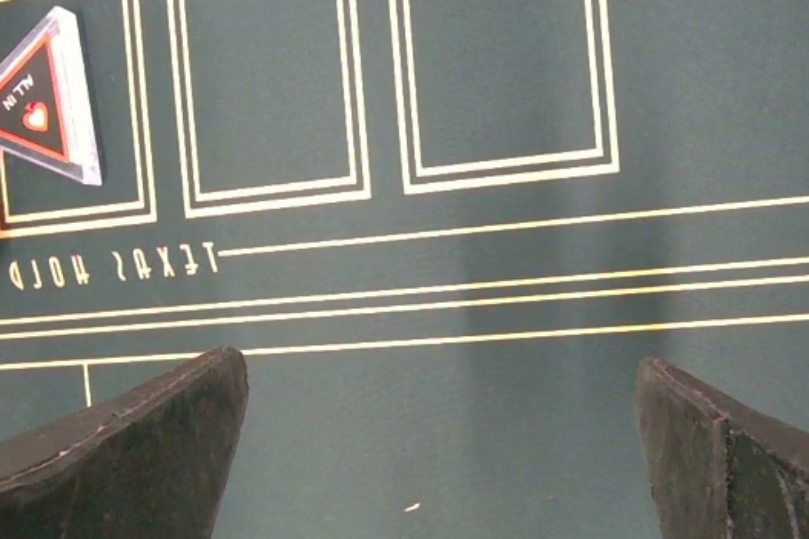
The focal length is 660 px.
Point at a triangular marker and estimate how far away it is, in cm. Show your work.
Position in the image: (23, 114)
Edge pixels: (22, 157), (76, 23)
Span in the image = sqrt((76 - 22)**2 + (157 - 23)**2) = 144 px
Real span ~ 5.9 cm
Distance from the camera = focal length * real span / span in the image = 660 * 5.9 / 144 = 27.0 cm
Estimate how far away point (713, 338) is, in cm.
22.8
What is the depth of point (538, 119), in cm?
23.6
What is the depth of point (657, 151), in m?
0.229
